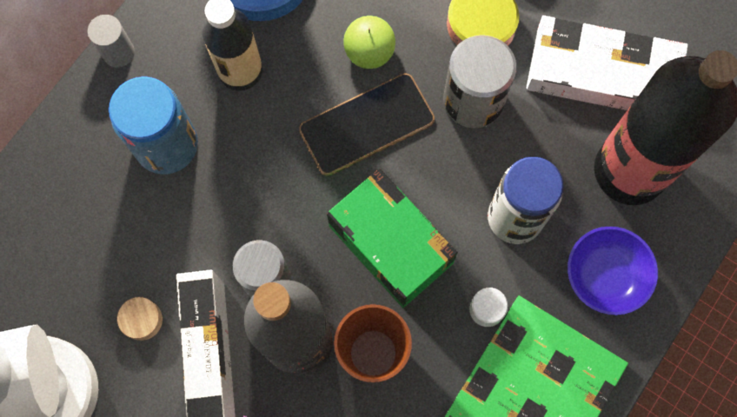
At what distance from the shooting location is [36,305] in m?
1.112

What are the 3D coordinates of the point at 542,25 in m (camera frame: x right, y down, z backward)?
(0.208, -0.219, -1.154)

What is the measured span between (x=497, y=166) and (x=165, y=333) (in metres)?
0.433

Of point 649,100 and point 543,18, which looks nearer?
point 649,100

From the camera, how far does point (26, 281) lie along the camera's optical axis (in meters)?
1.119

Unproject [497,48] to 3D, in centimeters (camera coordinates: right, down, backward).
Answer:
(14.3, -17.7, -106.9)

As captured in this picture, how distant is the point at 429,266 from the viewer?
3.453ft

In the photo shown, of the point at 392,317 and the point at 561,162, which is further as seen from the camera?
the point at 561,162

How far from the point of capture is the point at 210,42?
1.061m

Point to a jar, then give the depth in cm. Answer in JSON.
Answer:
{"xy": [525, 200], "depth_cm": 99.2}

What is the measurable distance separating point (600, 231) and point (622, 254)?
0.043 m

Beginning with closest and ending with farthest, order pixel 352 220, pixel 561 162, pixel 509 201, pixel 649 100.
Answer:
pixel 649 100, pixel 509 201, pixel 352 220, pixel 561 162

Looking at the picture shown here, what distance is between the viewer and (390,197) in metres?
1.072

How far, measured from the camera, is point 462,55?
106.7 centimetres

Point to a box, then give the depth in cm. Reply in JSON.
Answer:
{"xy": [391, 237], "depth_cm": 106.1}

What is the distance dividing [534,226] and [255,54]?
14.86 inches

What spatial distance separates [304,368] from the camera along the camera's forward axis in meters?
1.021

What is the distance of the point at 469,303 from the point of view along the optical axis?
3.635 ft

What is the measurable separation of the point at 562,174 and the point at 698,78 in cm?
30.0
